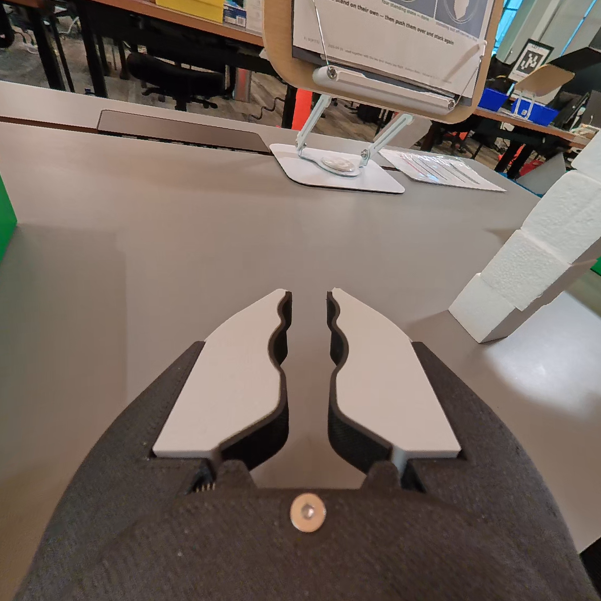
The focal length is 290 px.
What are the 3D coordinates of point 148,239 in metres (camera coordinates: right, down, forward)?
(-0.142, -0.056, 0.286)

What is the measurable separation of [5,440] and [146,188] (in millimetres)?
287

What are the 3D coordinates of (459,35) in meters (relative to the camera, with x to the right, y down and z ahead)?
(0.216, -0.357, 0.403)

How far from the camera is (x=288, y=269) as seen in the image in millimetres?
297

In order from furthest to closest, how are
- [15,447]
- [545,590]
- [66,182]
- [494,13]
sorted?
[494,13]
[66,182]
[15,447]
[545,590]

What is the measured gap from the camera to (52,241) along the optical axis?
0.840 ft

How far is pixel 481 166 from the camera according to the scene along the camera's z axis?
2.748 ft

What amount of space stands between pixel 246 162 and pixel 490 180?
0.639m

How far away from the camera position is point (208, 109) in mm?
3169

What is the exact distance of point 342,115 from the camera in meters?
4.454

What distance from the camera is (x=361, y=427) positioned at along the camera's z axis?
66 millimetres

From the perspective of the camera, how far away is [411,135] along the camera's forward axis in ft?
8.493

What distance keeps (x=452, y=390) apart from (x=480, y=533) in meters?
0.035

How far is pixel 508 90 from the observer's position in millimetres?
2721

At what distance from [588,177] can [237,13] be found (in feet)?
6.221

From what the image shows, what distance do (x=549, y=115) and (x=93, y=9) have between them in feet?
10.042

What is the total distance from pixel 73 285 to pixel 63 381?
8.5 cm

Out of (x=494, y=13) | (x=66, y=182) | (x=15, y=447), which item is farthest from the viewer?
(x=494, y=13)

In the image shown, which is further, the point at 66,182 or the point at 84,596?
the point at 66,182

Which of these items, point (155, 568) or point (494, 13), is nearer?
point (155, 568)

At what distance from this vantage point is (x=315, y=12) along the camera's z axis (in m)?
0.339

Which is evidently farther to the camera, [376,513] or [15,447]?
[15,447]

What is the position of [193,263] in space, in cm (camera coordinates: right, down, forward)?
(-9.7, -3.3, 27.4)
